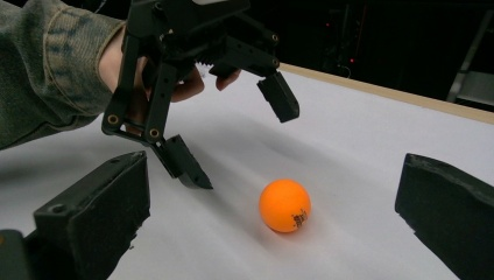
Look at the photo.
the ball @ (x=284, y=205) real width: 3.8 centimeters
